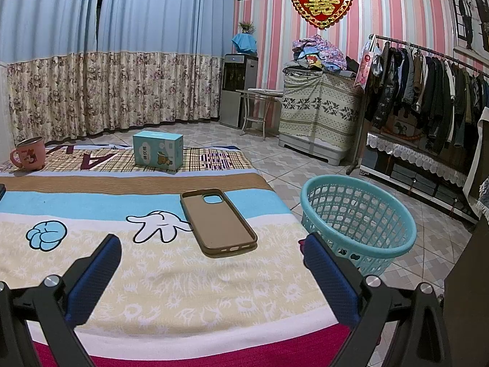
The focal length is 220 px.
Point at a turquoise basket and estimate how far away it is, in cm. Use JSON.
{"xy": [357, 225], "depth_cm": 43.7}
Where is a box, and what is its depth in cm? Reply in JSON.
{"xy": [158, 151], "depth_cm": 47.5}
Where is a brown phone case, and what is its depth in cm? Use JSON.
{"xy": [218, 223], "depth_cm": 31.3}
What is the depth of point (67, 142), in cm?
207.9
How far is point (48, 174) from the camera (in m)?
0.412
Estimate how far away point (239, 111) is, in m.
2.912
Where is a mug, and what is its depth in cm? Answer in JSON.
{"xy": [29, 153], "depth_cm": 39.2}
